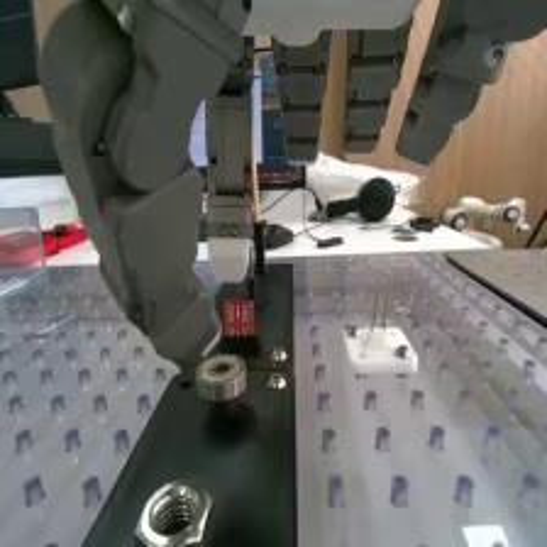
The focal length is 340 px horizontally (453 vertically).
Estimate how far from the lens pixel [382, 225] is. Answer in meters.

roughly 0.930 meters

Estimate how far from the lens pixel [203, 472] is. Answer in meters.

roughly 0.128 meters

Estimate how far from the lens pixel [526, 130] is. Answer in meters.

roughly 2.452 meters

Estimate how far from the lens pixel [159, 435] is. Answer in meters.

roughly 0.145 meters

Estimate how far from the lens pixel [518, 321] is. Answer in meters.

roughly 0.243 meters

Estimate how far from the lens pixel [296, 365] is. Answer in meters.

roughly 0.206 meters

